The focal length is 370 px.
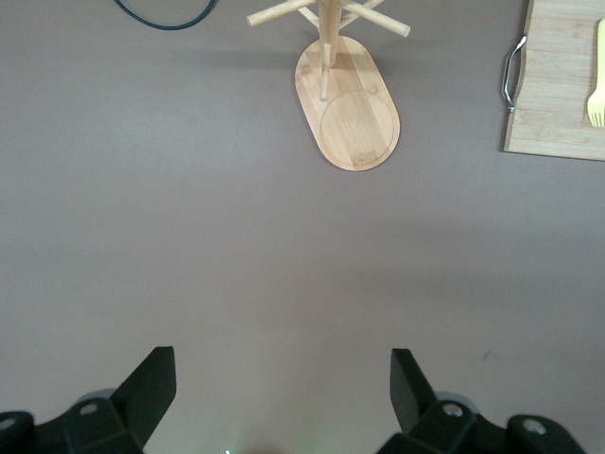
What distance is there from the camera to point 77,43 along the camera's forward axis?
1.957 ft

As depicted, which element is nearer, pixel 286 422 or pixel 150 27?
pixel 150 27

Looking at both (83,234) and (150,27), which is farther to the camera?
(83,234)

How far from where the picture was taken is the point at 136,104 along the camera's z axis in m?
0.608

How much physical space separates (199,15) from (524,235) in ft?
2.138

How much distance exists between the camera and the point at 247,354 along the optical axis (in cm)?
66.9

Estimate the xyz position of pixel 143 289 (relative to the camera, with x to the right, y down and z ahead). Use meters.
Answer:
(-0.291, 0.106, 0.655)

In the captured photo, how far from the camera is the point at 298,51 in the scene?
0.590 m

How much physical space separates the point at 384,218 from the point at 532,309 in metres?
0.313

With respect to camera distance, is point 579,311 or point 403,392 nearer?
point 403,392

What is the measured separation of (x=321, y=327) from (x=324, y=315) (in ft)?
0.078

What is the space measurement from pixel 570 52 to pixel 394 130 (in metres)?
0.290

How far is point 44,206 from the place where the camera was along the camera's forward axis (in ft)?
2.091

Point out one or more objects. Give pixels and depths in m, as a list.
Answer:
- rack (348, 103): 0.589 m

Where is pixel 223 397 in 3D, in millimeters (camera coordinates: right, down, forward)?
(-154, 312, 683)

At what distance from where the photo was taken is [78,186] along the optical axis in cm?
63.1

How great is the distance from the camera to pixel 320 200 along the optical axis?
0.624m

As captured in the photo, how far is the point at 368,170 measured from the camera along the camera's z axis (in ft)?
2.016
